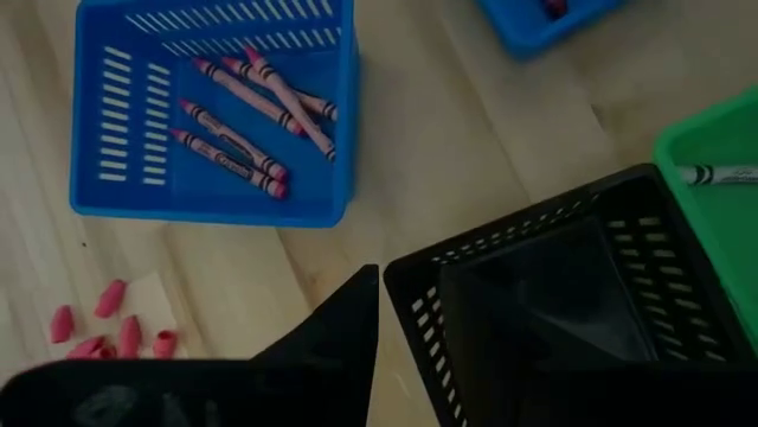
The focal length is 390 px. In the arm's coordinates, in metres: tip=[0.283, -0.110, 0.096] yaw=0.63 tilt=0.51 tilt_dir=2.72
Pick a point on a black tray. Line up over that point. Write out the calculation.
Black tray: at (557, 298)
Where the gripper would land: (451, 267)
Offset right in the image ~ 0.053 m
Offset up in the image ~ -0.015 m
Image right, in the arm's axes = (cos(yaw), sin(yaw)) = (cos(0.63), sin(0.63)) = (0.808, 0.589)
Image up, in the arm's axes = (-sin(yaw), cos(yaw)) = (-0.589, 0.808)
Move = offset right * image right + offset up * image up = 0.053 * (0.808, 0.589) + (-0.015) * (-0.589, 0.808) = (0.052, 0.019) m
New position = tip + move = (0.283, -0.110) + (0.052, 0.019) = (0.335, -0.091) m
Distance to move = sqrt(0.052**2 + 0.019**2) = 0.055 m
Lined up to begin with (within 0.02 m)? 0.055 >= 0.02, so no
